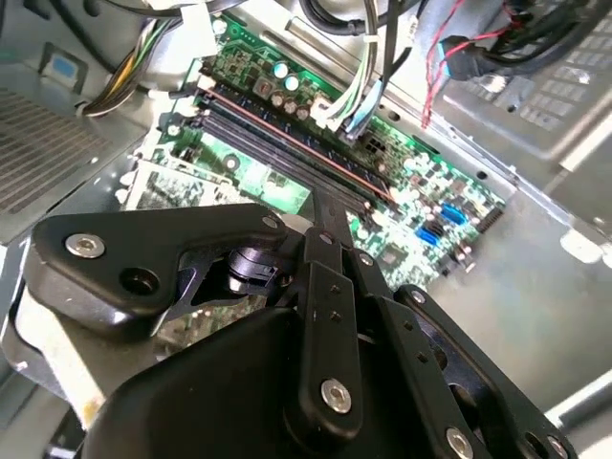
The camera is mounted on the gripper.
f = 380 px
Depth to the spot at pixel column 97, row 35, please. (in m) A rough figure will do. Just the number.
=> 0.23
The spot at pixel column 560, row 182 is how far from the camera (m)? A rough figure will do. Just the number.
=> 0.14
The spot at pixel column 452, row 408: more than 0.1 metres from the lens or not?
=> no
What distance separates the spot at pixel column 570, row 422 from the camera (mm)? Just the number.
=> 174
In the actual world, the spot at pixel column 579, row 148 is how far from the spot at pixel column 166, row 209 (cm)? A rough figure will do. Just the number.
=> 14
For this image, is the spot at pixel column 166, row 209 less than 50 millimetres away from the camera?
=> no
